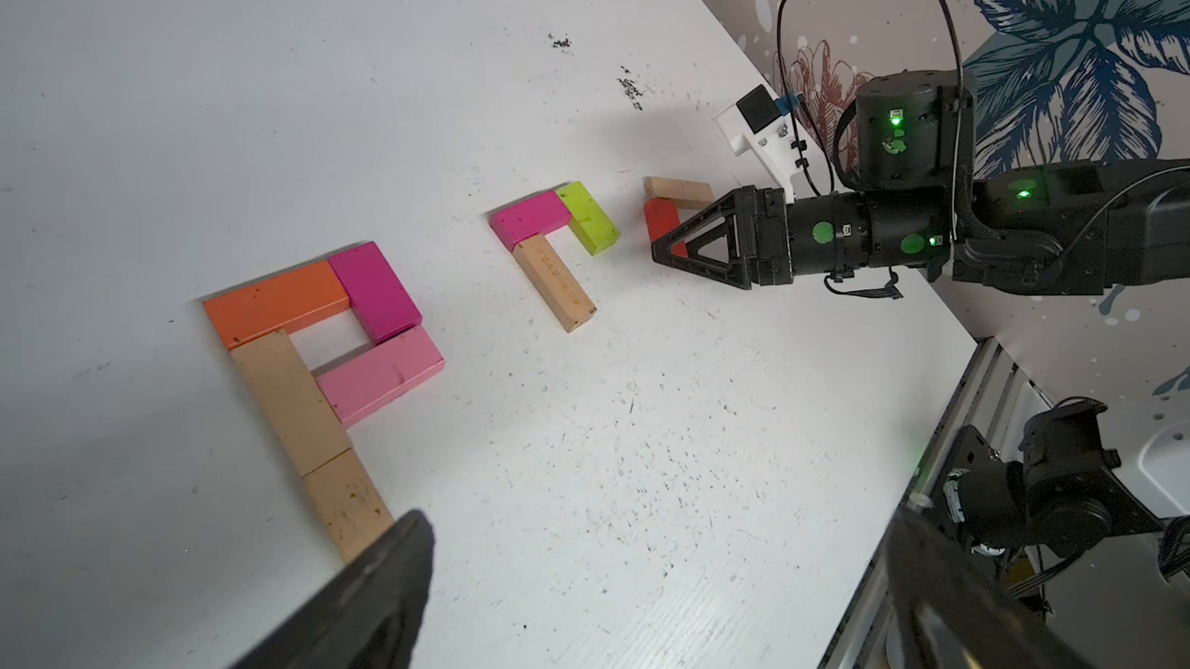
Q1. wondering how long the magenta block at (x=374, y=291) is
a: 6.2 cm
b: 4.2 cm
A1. a

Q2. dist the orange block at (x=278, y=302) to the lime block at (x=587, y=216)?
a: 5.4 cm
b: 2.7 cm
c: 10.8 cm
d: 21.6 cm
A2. d

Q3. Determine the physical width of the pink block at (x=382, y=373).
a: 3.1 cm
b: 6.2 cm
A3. a

